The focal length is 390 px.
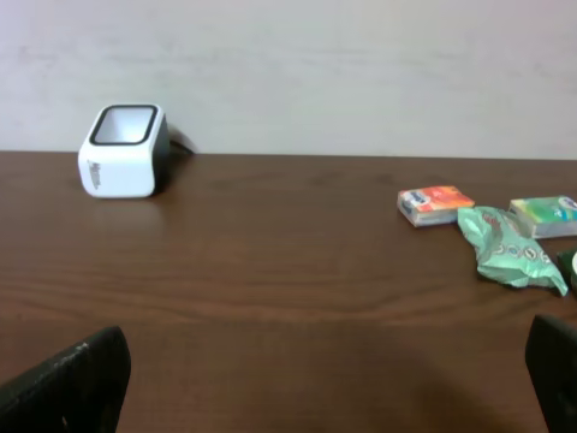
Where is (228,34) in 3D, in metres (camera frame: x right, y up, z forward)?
(-0.079, 0.246, 0.531)

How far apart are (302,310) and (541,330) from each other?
26.0 cm

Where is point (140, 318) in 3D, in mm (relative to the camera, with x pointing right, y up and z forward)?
(-123, -85, 335)

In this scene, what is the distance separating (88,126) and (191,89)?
0.177 m

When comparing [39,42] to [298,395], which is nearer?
[298,395]

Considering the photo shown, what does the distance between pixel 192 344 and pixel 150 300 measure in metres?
0.069

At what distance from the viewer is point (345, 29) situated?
0.513 metres

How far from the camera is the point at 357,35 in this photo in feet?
1.695

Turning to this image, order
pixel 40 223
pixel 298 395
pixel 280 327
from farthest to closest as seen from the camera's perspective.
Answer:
pixel 40 223, pixel 280 327, pixel 298 395

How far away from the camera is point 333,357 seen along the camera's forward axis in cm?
29.1

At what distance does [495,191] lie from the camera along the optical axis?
1.638 ft

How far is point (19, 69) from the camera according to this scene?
57.8cm

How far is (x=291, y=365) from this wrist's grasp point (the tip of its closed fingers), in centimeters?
20.8

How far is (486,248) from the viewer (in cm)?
36.4

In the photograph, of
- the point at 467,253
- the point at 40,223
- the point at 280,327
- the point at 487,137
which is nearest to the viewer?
the point at 280,327

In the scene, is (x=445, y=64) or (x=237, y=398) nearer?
(x=237, y=398)

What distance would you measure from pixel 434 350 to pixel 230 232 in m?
0.245

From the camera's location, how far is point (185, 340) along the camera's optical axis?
31.2 centimetres

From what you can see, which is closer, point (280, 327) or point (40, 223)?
point (280, 327)

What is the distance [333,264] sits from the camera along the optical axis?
385 mm

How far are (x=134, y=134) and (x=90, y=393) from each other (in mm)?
460

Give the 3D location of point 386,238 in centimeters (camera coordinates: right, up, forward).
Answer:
(10.7, -2.4, 41.7)

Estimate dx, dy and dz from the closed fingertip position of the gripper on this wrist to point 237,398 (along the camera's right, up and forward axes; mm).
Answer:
(-42, -89, 173)

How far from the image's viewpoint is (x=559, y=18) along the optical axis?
0.486 m

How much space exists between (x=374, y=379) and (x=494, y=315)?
126mm

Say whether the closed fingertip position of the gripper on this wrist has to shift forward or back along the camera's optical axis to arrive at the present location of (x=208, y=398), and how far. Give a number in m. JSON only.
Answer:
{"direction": "forward", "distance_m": 0.174}

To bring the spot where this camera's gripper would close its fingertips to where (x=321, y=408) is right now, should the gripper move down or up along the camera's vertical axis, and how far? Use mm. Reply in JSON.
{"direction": "down", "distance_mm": 93}
